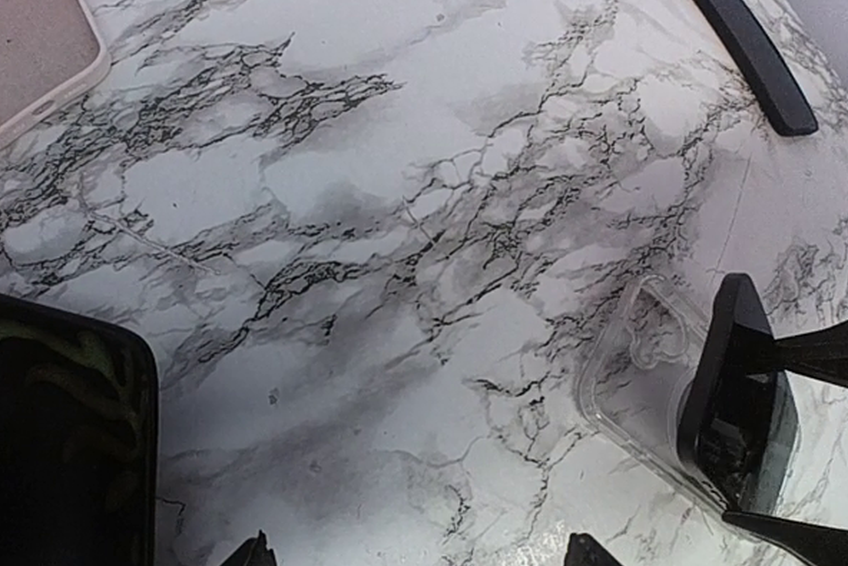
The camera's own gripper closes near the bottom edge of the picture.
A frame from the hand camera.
fingertips to the pink case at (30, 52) along approach axis	0.138 m
the pink case left-right relation to gripper	left
the pink case offset above or below gripper aim (wrist camera)	0.137 m up
